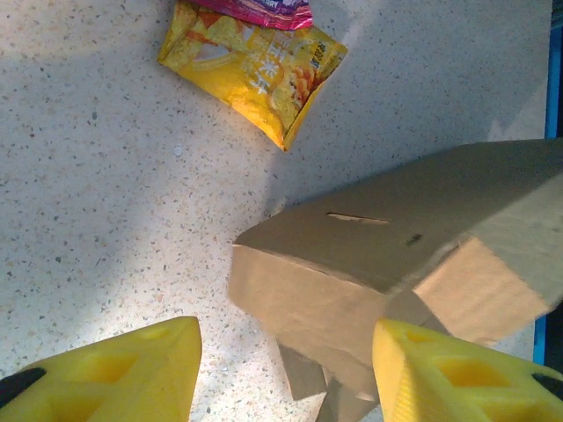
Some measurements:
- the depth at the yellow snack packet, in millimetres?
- 288 millimeters
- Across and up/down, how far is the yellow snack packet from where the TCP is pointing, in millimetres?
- 16 millimeters left; 46 millimeters up
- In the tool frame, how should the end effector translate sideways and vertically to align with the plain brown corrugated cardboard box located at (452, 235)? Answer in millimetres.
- 87 millimeters right; 20 millimeters down
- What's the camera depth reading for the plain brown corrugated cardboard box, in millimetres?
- 179 millimeters
